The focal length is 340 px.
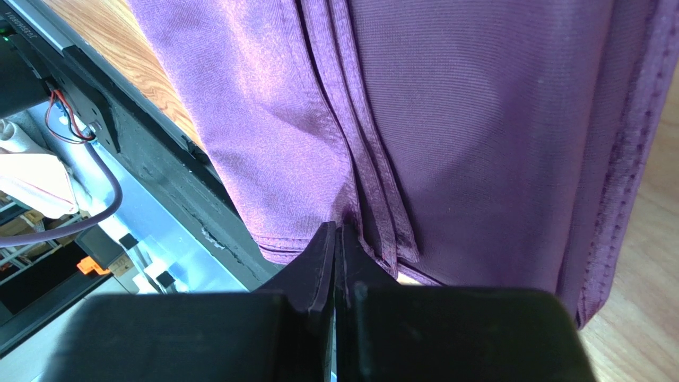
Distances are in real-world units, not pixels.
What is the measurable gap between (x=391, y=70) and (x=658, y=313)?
3.67 inches

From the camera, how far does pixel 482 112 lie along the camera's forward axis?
82 millimetres

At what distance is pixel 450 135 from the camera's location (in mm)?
91

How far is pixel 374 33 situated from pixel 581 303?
95 millimetres

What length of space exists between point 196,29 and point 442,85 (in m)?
0.10

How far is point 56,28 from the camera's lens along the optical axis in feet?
0.86

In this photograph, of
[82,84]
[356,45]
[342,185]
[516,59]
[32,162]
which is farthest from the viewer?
[32,162]

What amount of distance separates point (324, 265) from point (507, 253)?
0.179 ft

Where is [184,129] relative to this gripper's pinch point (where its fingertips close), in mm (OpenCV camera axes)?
(-92, -54, 60)

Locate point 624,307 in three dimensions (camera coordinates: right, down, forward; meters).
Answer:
(0.079, 0.032, 0.092)

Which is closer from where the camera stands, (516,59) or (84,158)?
(516,59)

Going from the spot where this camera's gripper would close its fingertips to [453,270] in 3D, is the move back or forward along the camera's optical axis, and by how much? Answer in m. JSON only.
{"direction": "back", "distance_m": 0.026}

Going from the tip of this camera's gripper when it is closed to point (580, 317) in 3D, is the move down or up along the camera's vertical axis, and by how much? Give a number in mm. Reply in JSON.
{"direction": "down", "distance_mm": 20}

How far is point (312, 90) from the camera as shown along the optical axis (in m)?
0.11

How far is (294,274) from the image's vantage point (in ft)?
0.29

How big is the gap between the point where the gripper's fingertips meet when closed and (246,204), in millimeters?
52

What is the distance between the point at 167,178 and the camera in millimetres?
285

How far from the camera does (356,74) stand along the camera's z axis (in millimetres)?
98

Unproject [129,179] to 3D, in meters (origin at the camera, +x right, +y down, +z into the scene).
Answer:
(-0.242, -0.012, 0.400)

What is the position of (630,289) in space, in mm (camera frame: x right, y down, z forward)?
(77, 26, 88)

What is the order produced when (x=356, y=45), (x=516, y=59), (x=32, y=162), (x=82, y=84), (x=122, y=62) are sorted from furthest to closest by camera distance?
(x=32, y=162)
(x=82, y=84)
(x=122, y=62)
(x=356, y=45)
(x=516, y=59)

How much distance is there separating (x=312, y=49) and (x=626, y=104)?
7.7 cm

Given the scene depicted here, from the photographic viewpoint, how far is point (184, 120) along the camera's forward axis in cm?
20.2

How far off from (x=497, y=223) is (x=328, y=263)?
0.164ft

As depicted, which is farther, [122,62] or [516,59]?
[122,62]

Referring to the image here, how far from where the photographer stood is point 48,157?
2.060 feet
